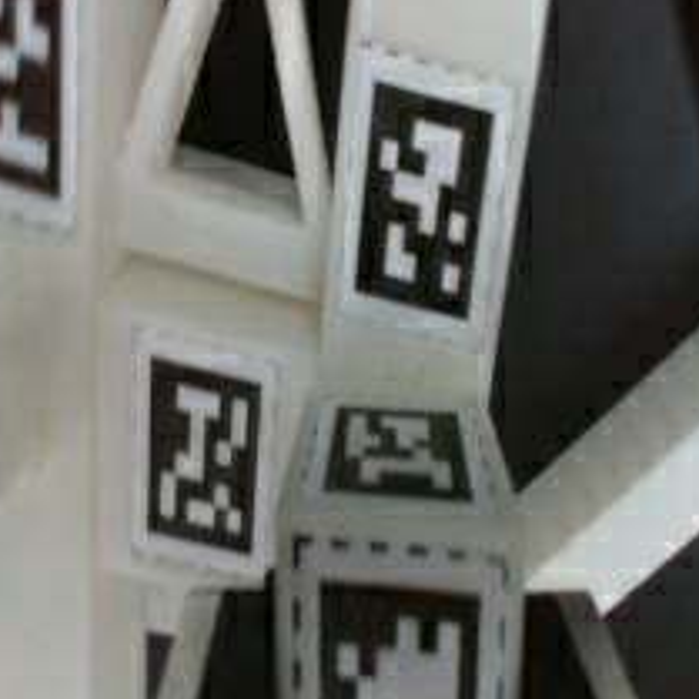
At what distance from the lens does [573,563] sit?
178 millimetres

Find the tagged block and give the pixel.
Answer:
[389, 633]

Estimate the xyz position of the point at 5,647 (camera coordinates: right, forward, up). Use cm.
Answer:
(-9.0, 13.8, -4.4)

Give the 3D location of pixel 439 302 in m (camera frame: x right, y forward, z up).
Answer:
(0.020, 0.115, 0.006)

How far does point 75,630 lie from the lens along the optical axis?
13.7 centimetres

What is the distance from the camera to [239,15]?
0.177 metres

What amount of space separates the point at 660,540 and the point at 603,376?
0.037 meters

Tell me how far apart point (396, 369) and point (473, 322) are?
0.018 metres

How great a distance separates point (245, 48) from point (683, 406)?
16.2 centimetres

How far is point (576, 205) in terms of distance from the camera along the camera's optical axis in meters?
0.185

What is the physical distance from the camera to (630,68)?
0.176 metres

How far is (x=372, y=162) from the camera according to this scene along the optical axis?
0.111 meters

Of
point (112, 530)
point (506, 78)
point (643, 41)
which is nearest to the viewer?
point (506, 78)

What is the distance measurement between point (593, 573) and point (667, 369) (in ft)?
0.169

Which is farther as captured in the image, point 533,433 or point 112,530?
point 533,433

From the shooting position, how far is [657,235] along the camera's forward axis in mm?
185

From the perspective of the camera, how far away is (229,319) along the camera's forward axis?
12.4 cm

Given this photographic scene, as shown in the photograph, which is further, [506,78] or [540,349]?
[540,349]
